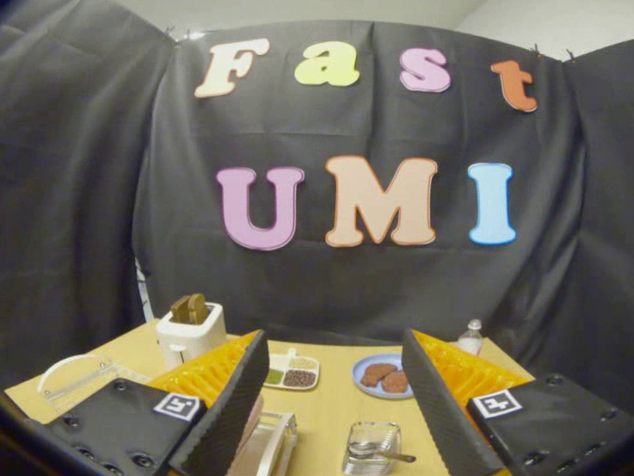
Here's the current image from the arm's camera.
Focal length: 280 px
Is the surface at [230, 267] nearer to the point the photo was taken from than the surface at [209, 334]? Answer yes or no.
no

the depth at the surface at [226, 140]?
about 91.9 cm

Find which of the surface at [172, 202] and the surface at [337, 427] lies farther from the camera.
the surface at [172, 202]

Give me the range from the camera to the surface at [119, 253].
about 87.2 cm

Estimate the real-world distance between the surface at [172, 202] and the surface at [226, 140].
about 32.7 cm

